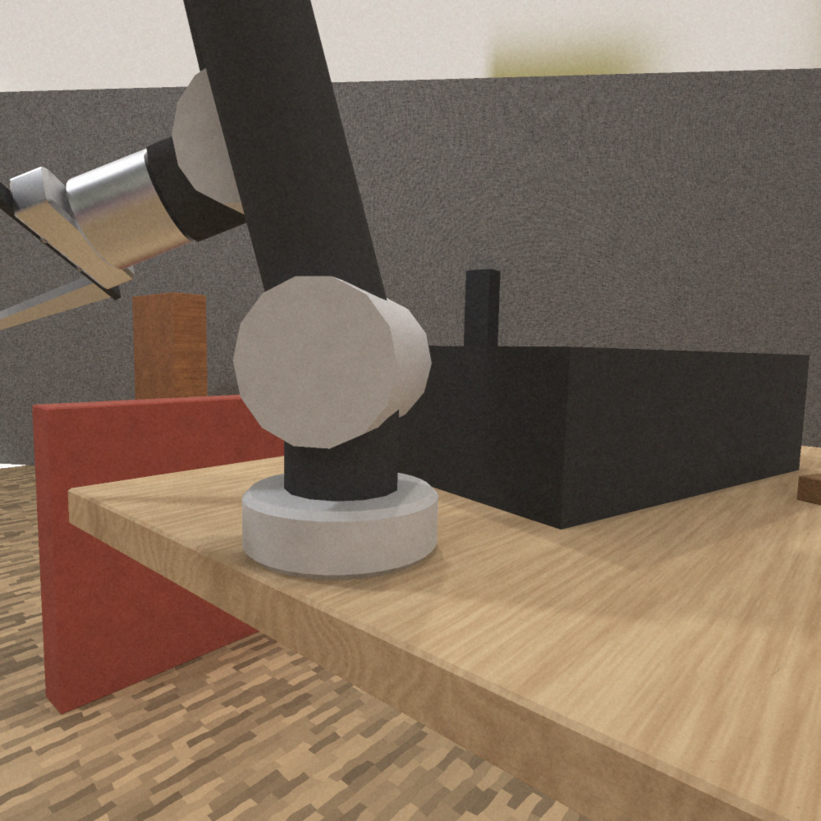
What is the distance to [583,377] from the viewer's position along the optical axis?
0.372 metres

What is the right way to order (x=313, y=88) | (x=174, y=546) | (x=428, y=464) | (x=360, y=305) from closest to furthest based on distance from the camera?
(x=360, y=305) → (x=313, y=88) → (x=174, y=546) → (x=428, y=464)

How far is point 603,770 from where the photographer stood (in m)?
0.171

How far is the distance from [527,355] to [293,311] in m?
0.178

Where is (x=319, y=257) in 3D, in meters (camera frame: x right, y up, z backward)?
(-0.046, 0.078, -0.291)

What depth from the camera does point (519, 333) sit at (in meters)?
3.543

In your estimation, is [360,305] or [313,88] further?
[313,88]

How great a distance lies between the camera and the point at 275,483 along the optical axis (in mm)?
338

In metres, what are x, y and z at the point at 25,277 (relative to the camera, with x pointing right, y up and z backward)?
(-2.620, 0.901, -3.858)

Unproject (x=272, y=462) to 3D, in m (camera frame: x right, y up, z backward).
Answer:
(-0.139, -0.053, -0.575)

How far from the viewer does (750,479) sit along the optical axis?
531 mm

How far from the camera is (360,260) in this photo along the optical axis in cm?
30.2

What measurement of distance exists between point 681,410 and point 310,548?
0.319m

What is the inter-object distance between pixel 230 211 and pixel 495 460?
0.829 ft

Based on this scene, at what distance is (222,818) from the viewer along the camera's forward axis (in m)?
1.030

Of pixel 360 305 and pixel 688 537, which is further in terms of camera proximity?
pixel 688 537

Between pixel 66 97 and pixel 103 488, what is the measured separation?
4351 millimetres

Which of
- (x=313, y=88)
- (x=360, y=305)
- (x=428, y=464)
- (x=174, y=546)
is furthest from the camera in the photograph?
(x=428, y=464)

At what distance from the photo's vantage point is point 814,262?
10.899ft

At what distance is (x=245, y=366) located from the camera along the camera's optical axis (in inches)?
11.35

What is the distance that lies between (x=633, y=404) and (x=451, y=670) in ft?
0.875

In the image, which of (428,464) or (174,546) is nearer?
(174,546)

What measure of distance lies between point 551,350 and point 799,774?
0.258m
